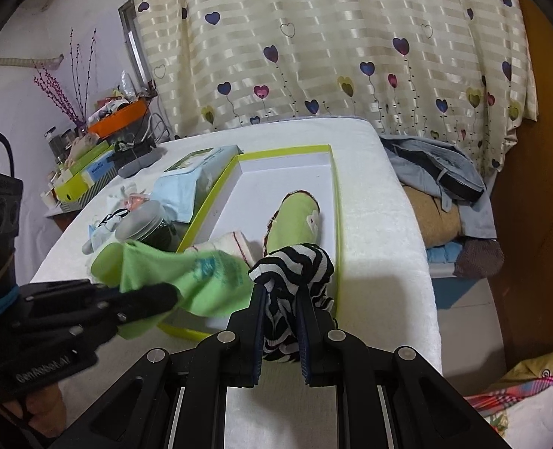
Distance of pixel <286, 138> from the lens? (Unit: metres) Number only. 0.463
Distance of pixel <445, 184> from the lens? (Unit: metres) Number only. 0.449
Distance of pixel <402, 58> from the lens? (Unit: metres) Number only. 0.522
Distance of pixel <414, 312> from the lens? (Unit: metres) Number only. 0.150
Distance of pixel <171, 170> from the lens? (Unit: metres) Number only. 0.287
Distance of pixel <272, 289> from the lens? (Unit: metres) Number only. 0.114
